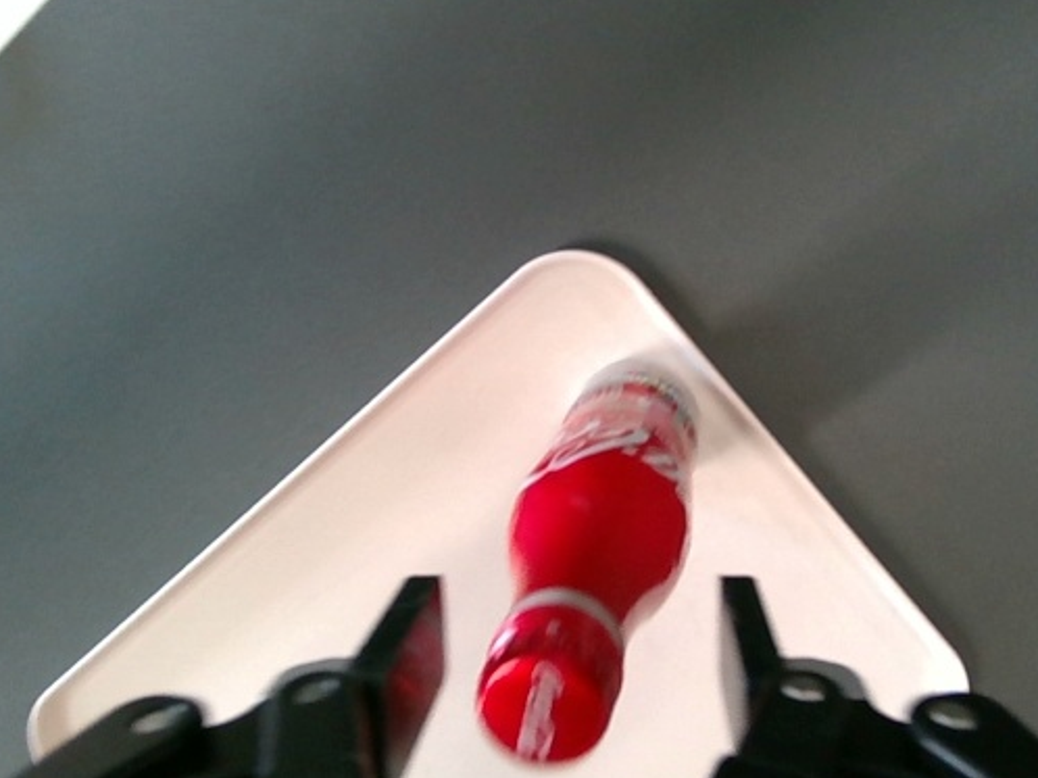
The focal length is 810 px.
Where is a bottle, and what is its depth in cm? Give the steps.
Location: (601, 537)
Edges: (508, 552), (670, 585)
Apparent size = √((670 - 508)² + (585 - 552)²) = 165 px
Actual size ≈ 4.0 cm
Distance = focal length × actual size / apparent size = 810 × 4.0 / 165 = 19.6 cm
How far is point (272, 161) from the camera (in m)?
0.32
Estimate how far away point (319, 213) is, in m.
0.32
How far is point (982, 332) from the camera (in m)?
0.31
